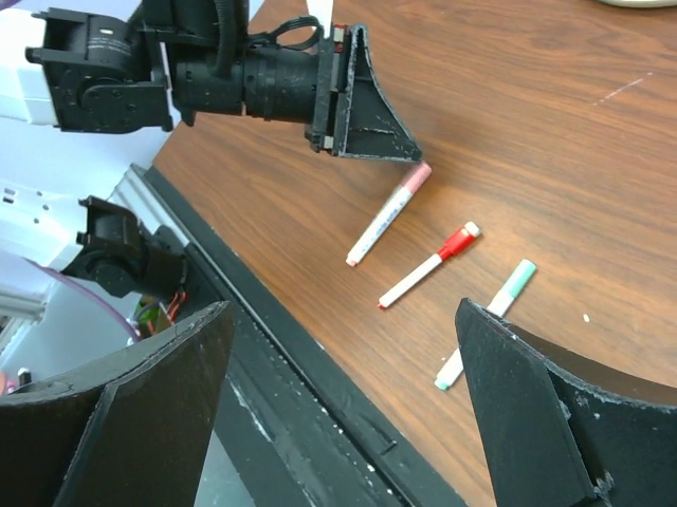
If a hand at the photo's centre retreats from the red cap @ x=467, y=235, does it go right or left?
left

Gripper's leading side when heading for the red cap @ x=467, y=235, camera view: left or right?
right

